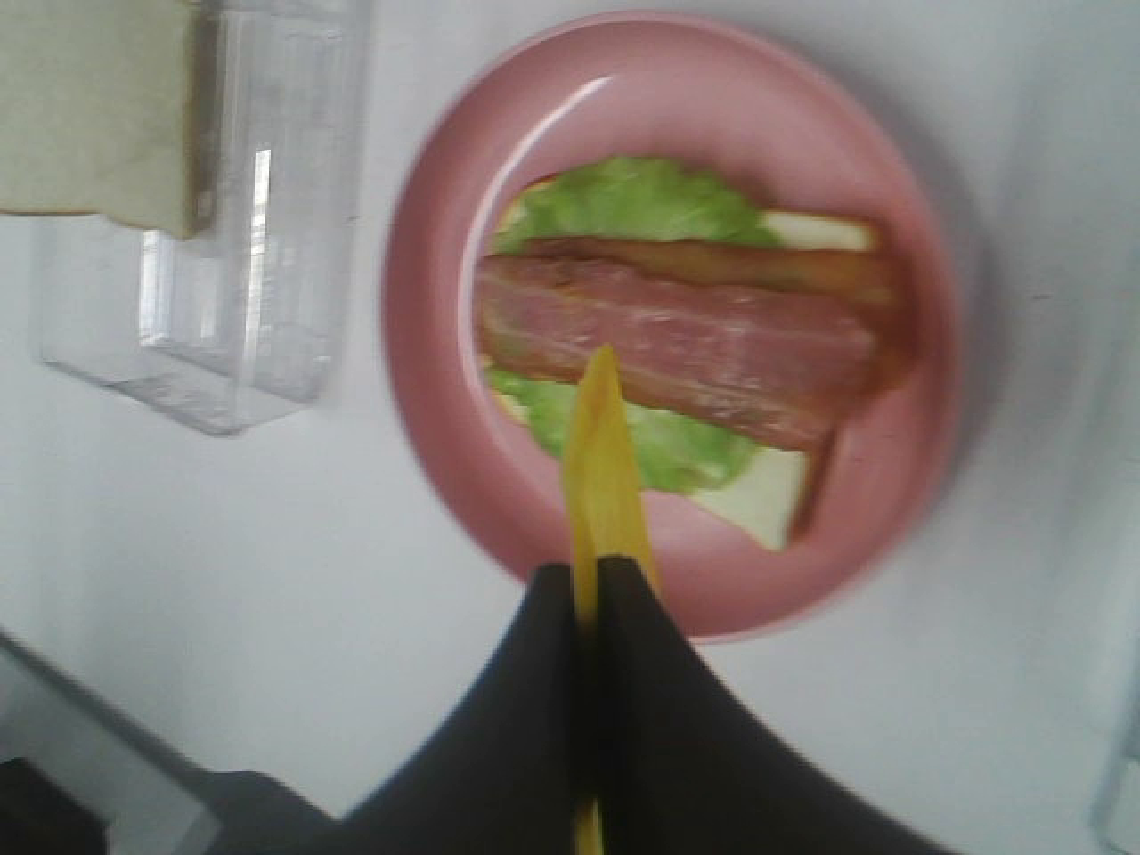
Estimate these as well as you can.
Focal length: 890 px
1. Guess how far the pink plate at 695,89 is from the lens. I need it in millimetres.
Roughly 301 mm from the viewpoint.
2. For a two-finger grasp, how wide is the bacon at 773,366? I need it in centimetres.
4.0 cm, roughly.
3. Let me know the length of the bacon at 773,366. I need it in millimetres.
I'd put the bacon at 773,366 at 133 mm.
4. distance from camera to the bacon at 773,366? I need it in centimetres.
26.8 cm.
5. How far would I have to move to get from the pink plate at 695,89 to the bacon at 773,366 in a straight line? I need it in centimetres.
Roughly 10.1 cm.
